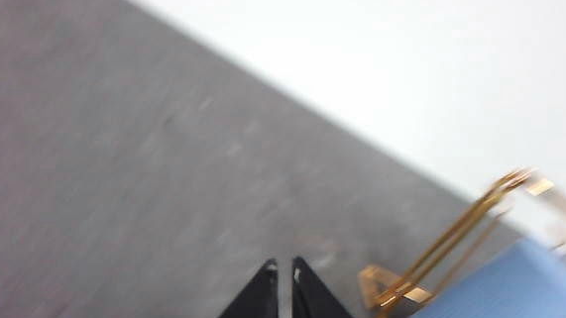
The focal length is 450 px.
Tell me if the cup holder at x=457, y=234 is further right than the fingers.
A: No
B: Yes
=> B: Yes
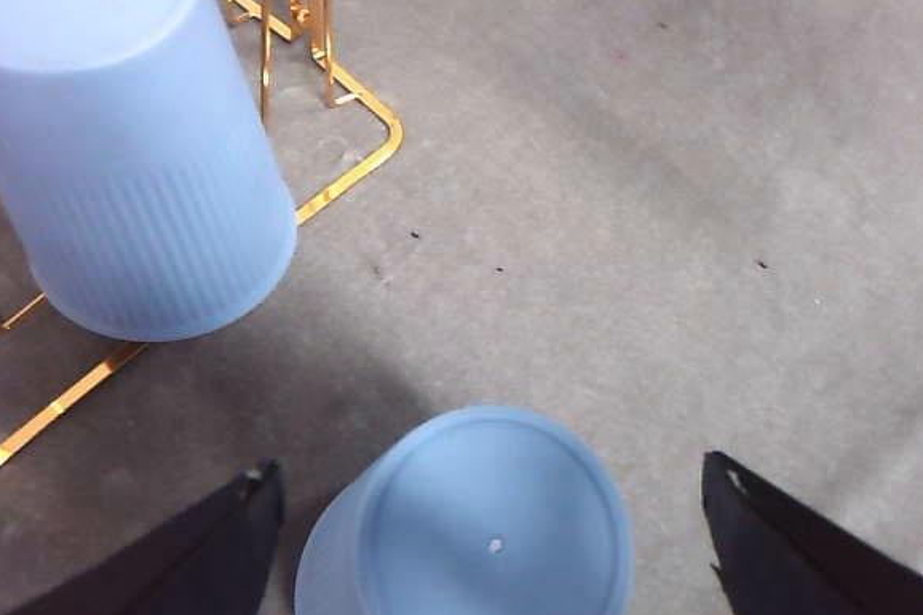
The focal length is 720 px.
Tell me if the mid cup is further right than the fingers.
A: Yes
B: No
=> B: No
